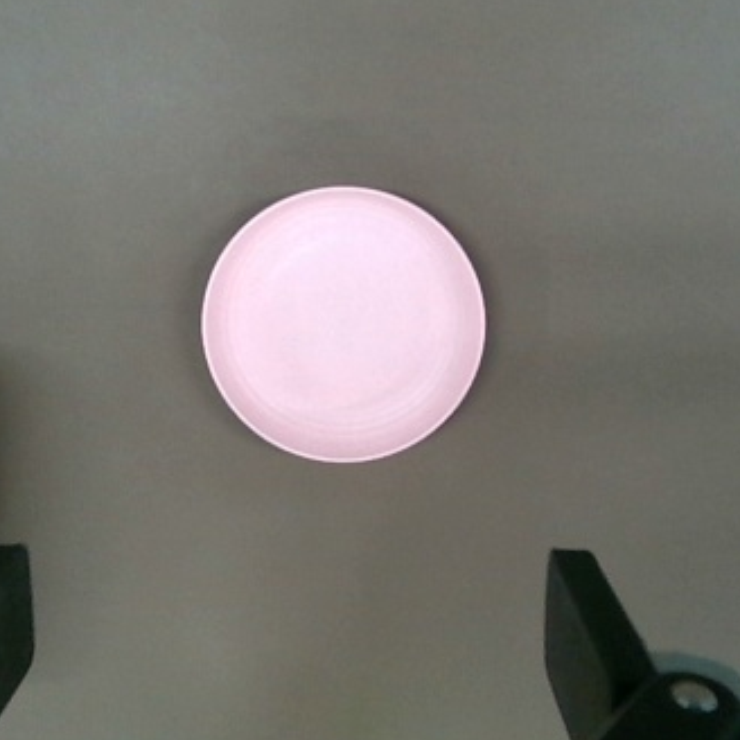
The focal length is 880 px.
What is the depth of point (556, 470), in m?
0.655
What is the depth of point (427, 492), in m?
0.660
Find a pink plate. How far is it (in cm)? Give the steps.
Pixel: (344, 319)
Edge pixels: (204, 324), (483, 324)
Span in pixels = 483 - 204 = 279 px
Actual span ≈ 19.9 cm
Distance = focal length * actual span / span in pixels = 880 * 19.9 / 279 = 62.8 cm
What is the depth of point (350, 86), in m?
0.617
